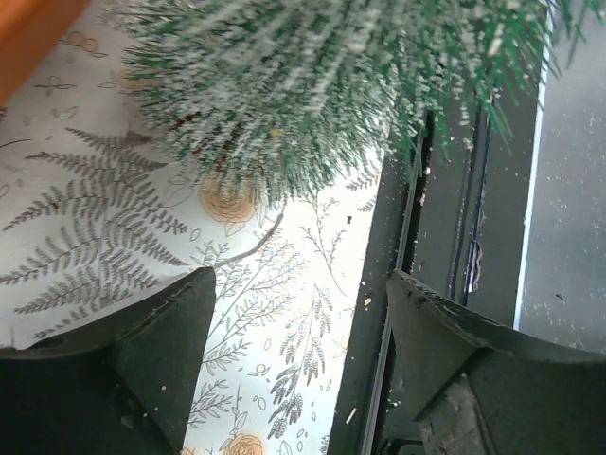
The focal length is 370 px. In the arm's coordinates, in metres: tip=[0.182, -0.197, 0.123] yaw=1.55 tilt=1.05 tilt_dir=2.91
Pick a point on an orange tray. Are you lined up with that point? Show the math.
Orange tray: pixel (32, 24)
Going straight down, the gripper lands at: (244, 281)
Gap right in the image ≈ -0.106 m
Gap up in the image ≈ 0.096 m
Image right, in the arm's axes = (cos(yaw), sin(yaw)) = (cos(1.55), sin(1.55)) = (0.021, 1.000)
Image up, in the arm's axes = (-sin(yaw), cos(yaw)) = (-1.000, 0.021)
Move = gap right × image right + gap up × image up = -0.106 × (0.021, 1.000) + 0.096 × (-1.000, 0.021) = (-0.098, -0.104) m
Target = tip + move = (0.182, -0.197) + (-0.098, -0.104) = (0.084, -0.301) m
Distance to move = √((-0.098)² + (-0.104)²) = 0.143 m
Lined up (within 0.02 m)? 0.143 ≥ 0.02, so no
